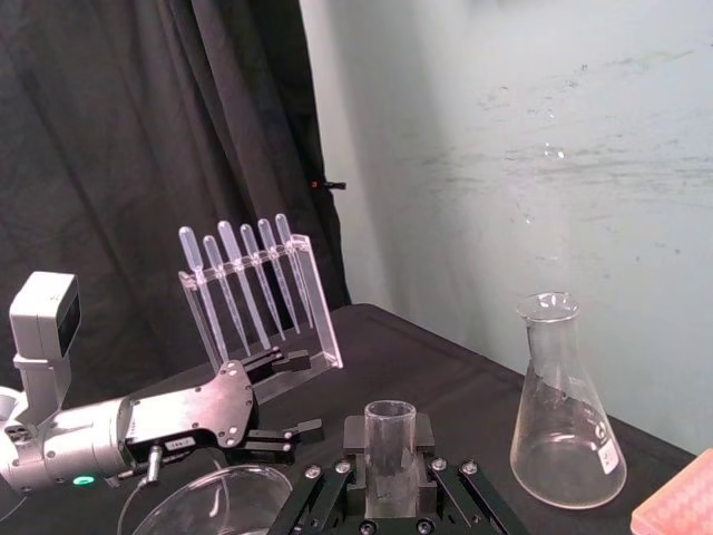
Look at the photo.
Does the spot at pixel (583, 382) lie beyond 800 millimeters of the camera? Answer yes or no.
no
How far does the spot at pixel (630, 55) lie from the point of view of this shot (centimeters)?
About 53.3 centimeters from the camera.
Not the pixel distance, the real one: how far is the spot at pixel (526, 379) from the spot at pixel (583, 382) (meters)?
approx 0.040 meters
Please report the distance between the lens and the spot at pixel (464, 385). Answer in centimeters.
About 51.1 centimeters.
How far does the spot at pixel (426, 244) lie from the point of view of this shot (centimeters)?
Depth: 110.5 centimeters.
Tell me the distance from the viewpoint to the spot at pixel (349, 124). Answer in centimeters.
124.4 centimeters.
